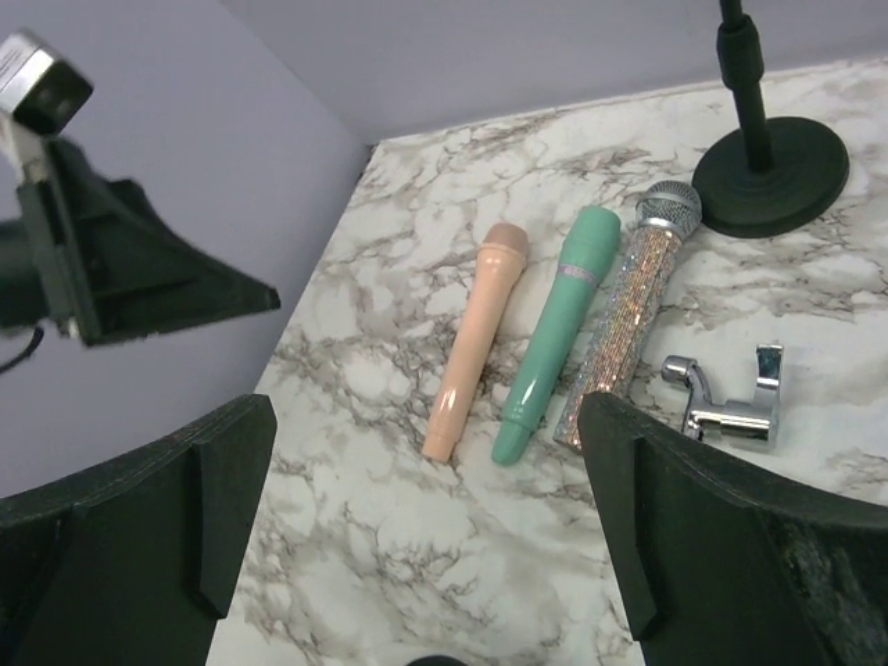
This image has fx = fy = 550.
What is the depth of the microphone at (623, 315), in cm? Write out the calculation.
Actual size ≈ 22.4 cm
Opposite edges: (568, 444), (681, 183)
Size in pixels = sqrt((681 - 568)^2 + (444 - 183)^2) = 284 px
Depth = focal length * actual size / size in pixels = 550 * 22.4 / 284 = 43.4 cm
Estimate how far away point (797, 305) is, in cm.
38.2
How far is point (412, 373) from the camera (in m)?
0.57
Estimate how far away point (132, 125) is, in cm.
62.1
